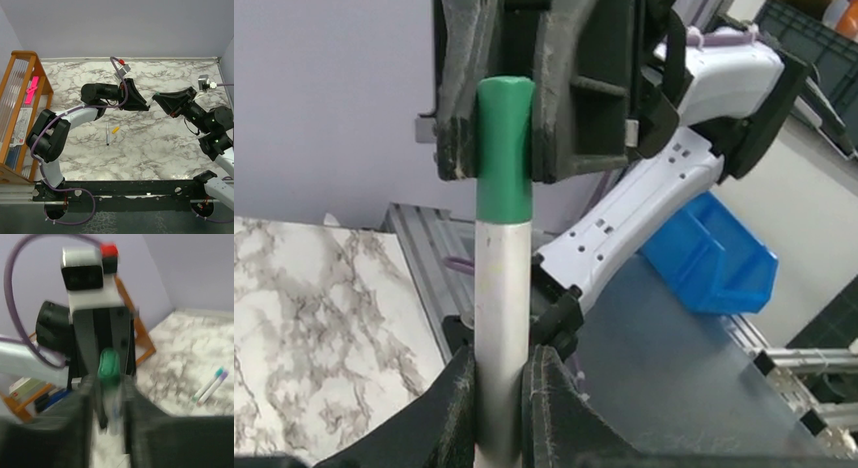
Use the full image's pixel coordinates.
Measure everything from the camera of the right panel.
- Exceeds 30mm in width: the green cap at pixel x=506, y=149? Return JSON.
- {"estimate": false}
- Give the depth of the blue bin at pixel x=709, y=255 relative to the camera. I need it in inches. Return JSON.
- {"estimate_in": 33.4}
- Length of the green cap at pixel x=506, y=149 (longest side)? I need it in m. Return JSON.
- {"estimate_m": 0.031}
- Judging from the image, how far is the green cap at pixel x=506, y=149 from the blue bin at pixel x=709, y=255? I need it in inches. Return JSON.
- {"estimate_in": 30.6}
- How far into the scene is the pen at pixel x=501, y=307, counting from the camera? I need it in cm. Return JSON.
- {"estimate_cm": 12.4}
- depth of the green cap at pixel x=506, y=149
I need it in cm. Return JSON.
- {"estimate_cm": 11.9}
